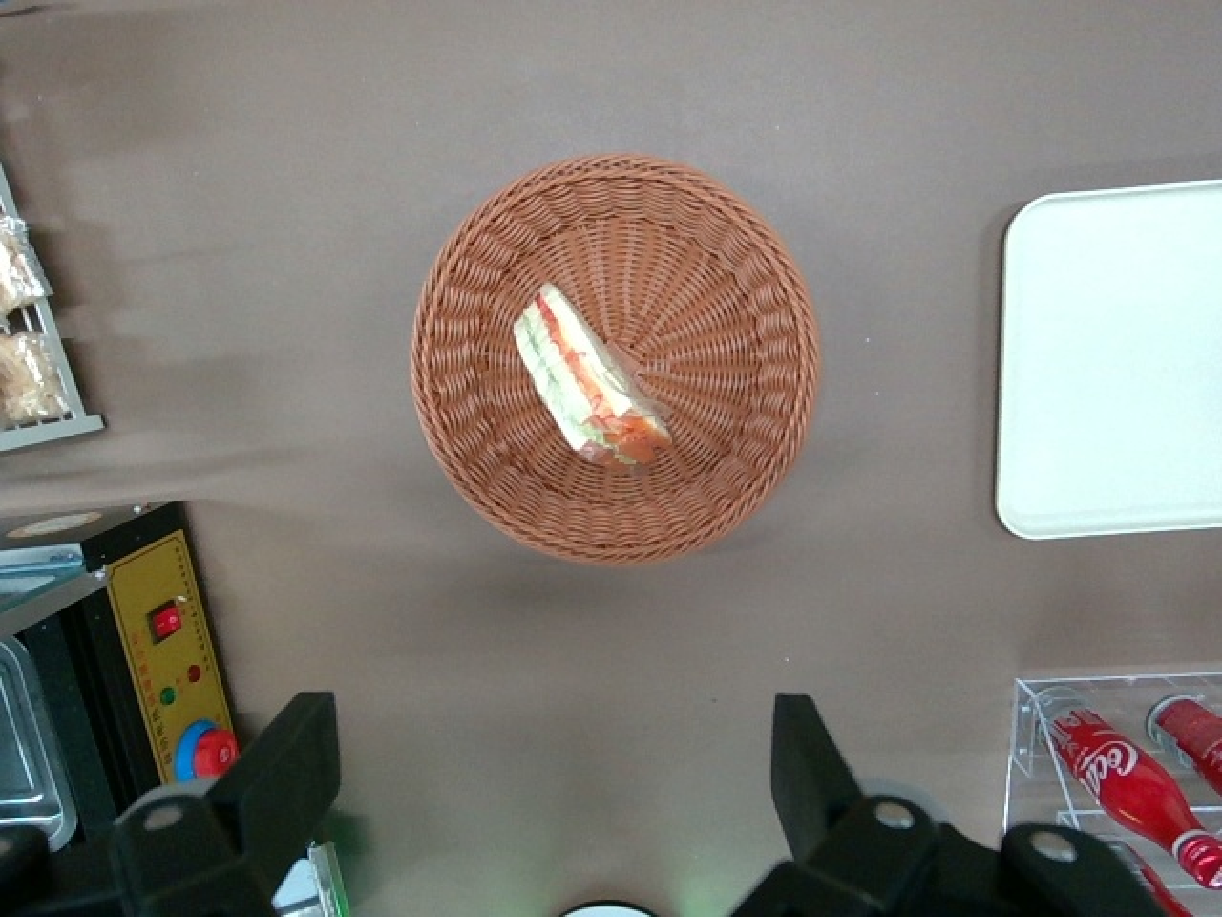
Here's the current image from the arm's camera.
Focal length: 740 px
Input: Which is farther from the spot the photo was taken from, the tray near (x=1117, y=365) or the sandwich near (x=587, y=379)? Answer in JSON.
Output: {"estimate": "tray"}
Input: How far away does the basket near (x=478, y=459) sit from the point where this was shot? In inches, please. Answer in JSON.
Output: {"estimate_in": 22.4}
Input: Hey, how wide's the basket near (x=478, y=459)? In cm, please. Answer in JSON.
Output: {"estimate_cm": 29.1}
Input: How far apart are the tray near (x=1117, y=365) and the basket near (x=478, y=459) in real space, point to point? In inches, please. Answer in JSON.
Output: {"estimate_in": 19.7}
